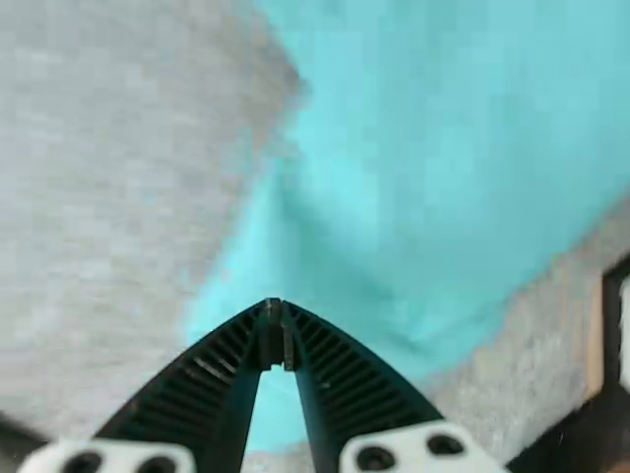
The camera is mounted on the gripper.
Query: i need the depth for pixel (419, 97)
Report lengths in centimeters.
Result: 16.1 cm
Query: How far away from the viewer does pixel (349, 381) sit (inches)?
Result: 3.6 in
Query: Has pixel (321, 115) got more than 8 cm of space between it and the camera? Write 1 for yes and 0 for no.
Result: 1
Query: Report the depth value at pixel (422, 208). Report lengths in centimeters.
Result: 17.7 cm
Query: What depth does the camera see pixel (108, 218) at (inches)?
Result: 7.1 in
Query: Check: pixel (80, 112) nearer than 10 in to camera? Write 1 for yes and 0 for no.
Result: 1
